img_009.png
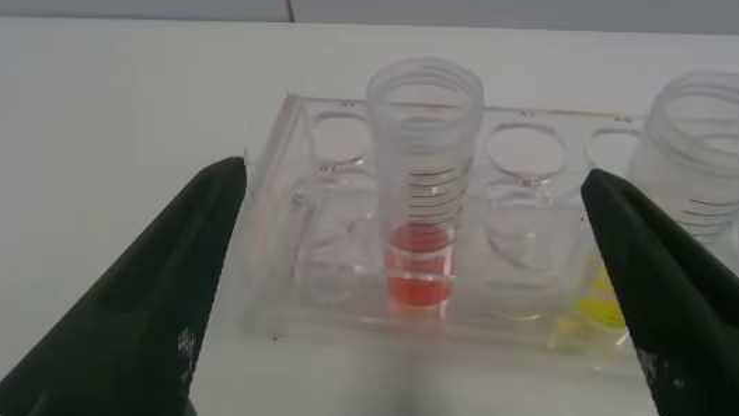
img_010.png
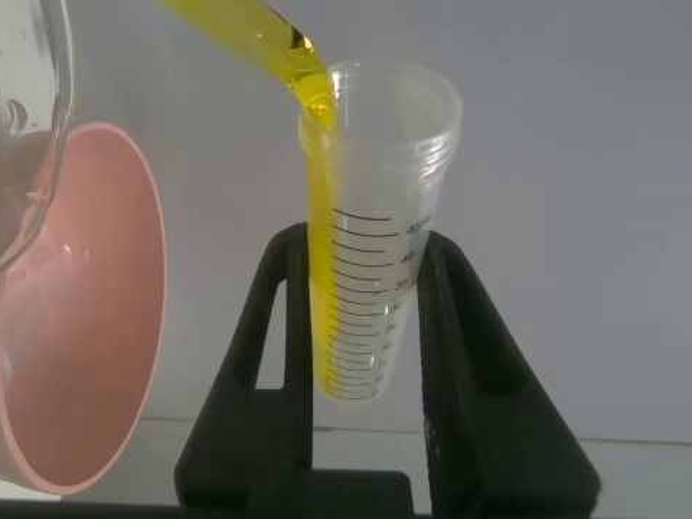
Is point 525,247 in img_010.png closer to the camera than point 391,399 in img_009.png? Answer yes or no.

No

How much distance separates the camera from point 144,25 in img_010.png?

About 245 mm

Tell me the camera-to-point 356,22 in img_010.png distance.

About 250 mm

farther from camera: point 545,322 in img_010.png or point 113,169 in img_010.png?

Point 545,322 in img_010.png

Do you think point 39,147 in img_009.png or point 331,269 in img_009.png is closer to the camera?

Point 331,269 in img_009.png

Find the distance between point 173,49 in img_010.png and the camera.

About 251 mm

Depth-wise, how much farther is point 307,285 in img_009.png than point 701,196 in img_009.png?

About 103 mm

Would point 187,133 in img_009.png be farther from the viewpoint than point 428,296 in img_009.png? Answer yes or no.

Yes

